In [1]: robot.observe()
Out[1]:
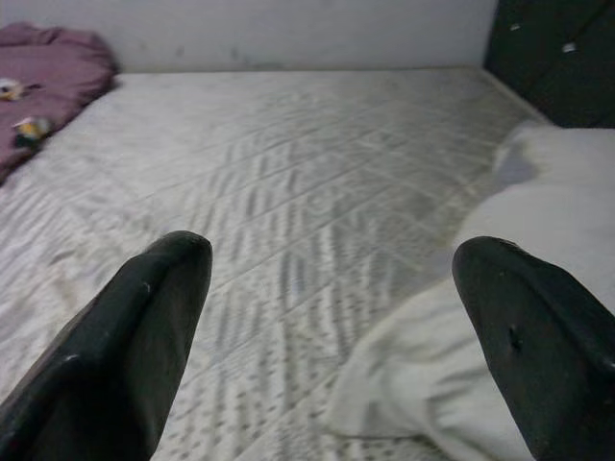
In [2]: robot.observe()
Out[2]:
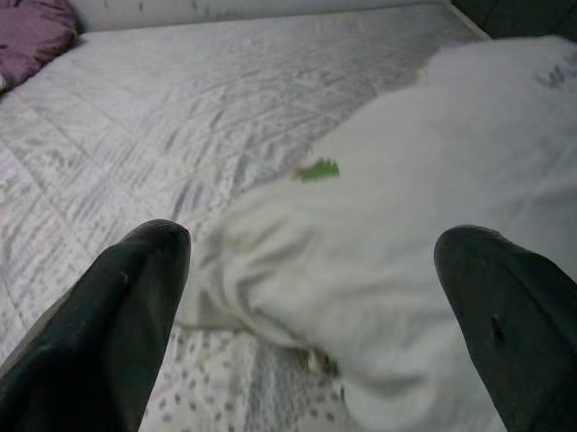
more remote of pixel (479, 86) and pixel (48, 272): pixel (48, 272)
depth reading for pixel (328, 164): 37.7 cm
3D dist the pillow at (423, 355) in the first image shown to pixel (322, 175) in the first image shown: 48.8 cm
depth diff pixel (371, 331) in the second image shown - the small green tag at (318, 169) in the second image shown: -9.7 cm
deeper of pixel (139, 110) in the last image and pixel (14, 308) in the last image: pixel (139, 110) in the last image
